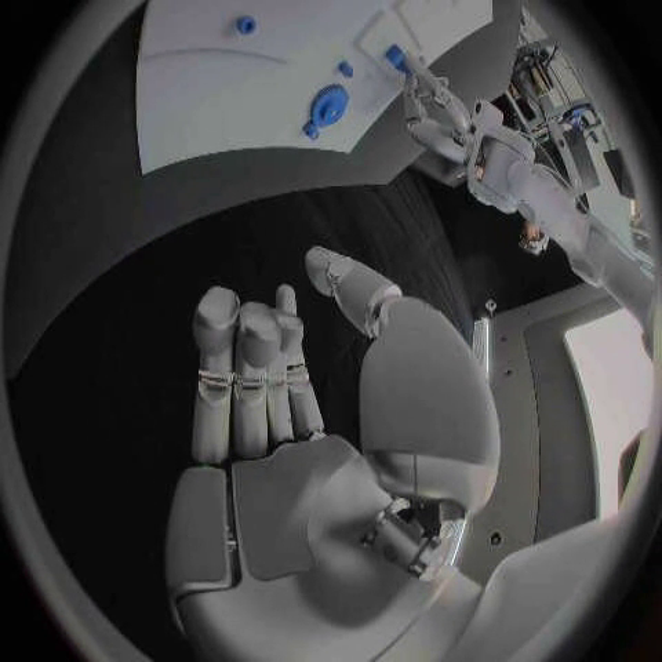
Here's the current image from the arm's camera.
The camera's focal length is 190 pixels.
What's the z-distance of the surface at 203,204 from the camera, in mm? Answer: 222 millimeters
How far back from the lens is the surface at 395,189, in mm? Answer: 1405 millimeters
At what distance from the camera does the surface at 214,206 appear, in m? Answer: 0.244 meters
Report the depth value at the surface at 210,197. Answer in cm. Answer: 22.1 centimeters
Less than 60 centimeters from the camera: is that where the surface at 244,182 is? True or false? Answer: true
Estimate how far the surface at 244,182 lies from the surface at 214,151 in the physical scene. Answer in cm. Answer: 9.3 centimeters
